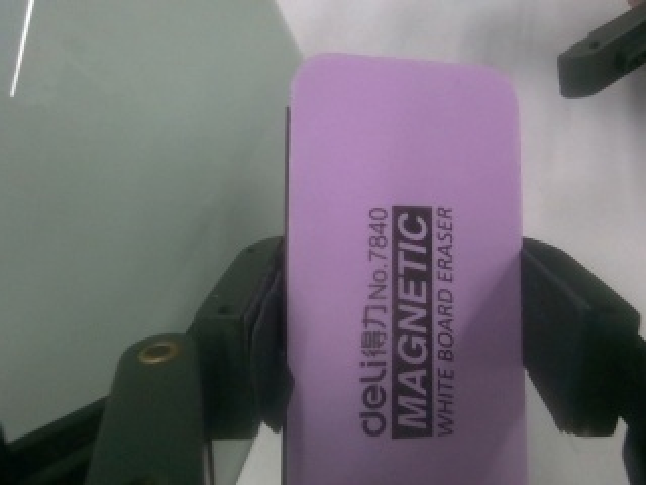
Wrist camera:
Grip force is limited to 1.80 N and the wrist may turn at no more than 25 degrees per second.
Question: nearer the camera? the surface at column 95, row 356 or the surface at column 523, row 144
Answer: In the comparison between the surface at column 95, row 356 and the surface at column 523, row 144, the closer to the camera is the surface at column 95, row 356.

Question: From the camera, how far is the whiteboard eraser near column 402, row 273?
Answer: From the lens, the whiteboard eraser near column 402, row 273 is about 7.9 cm away.

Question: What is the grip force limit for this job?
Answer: 1.80 N

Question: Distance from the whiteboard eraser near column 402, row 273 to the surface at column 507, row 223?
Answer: The distance of the surface at column 507, row 223 from the whiteboard eraser near column 402, row 273 is about 2.3 cm.

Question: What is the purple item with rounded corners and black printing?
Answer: A magnetic whiteboard eraser

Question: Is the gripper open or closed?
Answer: The gripper is closed around the item between its jaws.

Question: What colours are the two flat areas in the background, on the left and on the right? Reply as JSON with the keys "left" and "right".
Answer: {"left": "grey-green", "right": "white"}

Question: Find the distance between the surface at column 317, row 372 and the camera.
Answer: The distance between the camera and the surface at column 317, row 372 comes out to 7.6 cm.

